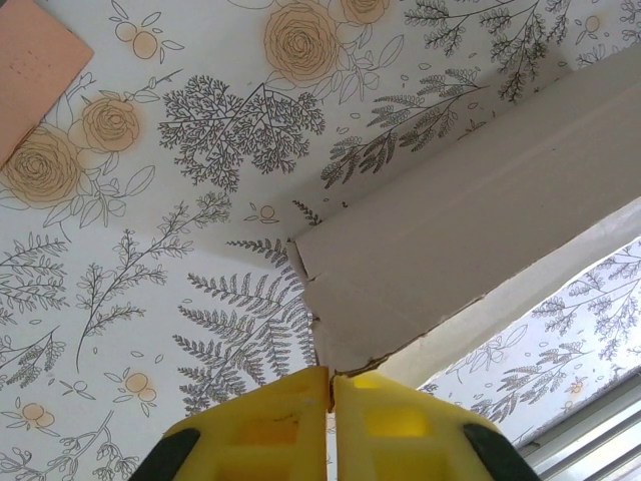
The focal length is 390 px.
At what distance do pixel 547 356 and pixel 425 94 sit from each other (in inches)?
7.86

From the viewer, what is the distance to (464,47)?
218 millimetres

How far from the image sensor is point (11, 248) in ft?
0.66

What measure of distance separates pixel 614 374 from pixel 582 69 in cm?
21.9

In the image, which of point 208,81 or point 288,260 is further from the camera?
point 288,260

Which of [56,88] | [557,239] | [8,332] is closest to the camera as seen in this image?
[557,239]

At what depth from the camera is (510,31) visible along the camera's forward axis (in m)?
0.22

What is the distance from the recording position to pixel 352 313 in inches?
4.33

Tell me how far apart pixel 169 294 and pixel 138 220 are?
0.144ft

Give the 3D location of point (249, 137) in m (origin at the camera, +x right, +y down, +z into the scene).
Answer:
(-0.040, -0.055, 0.209)

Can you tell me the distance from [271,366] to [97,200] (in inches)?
5.33

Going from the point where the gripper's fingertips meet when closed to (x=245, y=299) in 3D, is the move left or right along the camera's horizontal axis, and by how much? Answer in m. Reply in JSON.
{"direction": "left", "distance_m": 0.047}

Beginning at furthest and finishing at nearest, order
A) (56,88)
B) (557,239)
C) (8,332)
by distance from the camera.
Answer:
1. (8,332)
2. (56,88)
3. (557,239)

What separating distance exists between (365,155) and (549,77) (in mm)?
122

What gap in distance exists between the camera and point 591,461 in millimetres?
302

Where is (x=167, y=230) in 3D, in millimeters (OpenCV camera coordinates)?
(-85, -6, 212)

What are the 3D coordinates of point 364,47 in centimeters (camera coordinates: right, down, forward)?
(2.2, -10.4, 20.9)

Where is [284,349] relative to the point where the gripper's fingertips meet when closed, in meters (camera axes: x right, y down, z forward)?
(-0.026, 0.031, 0.144)

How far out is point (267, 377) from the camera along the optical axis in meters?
0.24

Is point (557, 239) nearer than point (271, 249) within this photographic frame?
Yes

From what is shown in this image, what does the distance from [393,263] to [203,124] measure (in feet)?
0.44

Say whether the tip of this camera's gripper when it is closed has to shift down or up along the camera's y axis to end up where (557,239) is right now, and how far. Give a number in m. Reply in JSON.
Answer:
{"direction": "up", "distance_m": 0.035}

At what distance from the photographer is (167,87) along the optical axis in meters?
0.20

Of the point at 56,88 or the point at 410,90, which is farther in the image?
the point at 410,90

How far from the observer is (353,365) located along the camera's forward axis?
0.09 m

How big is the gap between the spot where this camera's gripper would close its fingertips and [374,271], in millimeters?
42

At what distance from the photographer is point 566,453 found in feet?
0.97
